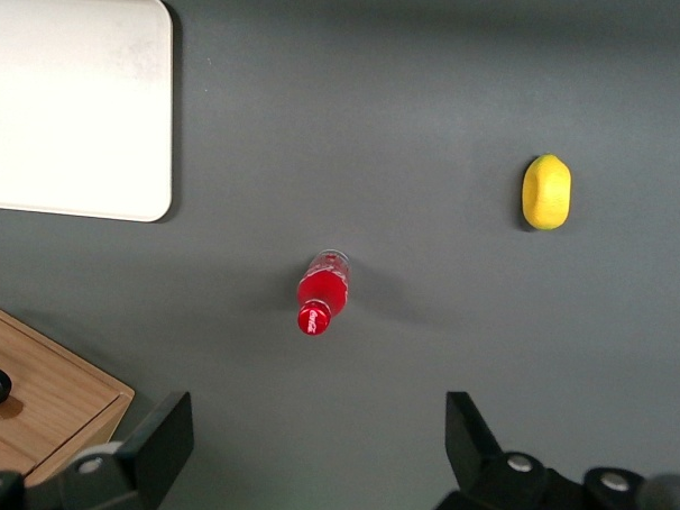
Q: From the camera, how far is the cream tray located at x=66, y=105? (Unit: metres)
A: approximately 0.541 meters
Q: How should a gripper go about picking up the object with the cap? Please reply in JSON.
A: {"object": "red bottle", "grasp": "close the fingers around the sides of the body", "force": "gentle but firm", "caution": "avoid tipping it or twisting the cap"}
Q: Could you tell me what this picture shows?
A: A view from above shows a red bottle and a yellow lemon-like object on a grey surface, with a white panel, part of a wooden box and two black gripper fingers at the edges.
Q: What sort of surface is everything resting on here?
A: A plain grey surface
Q: Range to the lemon located at x=545, y=191? (Unit: metres)
A: approximately 0.485 meters
Q: Looking from the camera, how much further away is the spot at pixel x=67, y=324 than the cabinet located at x=45, y=398? (Unit: metres)
A: approximately 0.081 meters
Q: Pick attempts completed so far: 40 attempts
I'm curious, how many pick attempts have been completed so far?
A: So far, 40 pick attempts have been completed.
Q: How far does the camera sit from the red bottle located at x=321, y=292? (Unit: metres)
A: approximately 0.417 meters
